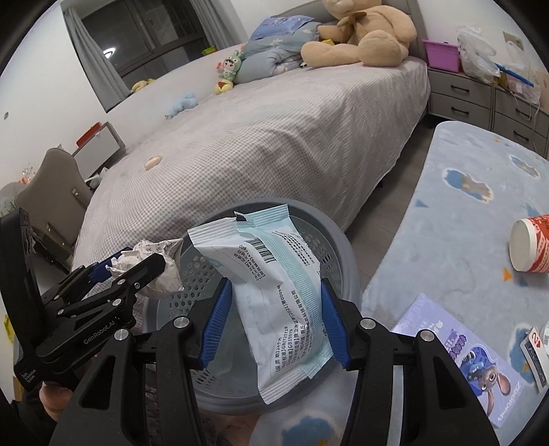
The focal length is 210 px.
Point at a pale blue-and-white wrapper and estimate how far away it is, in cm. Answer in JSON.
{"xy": [273, 271], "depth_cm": 10.6}
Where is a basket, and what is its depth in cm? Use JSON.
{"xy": [216, 400], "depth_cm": 12.9}
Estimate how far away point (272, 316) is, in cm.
10.5
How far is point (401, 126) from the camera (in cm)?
68.3
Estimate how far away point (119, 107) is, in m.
1.083
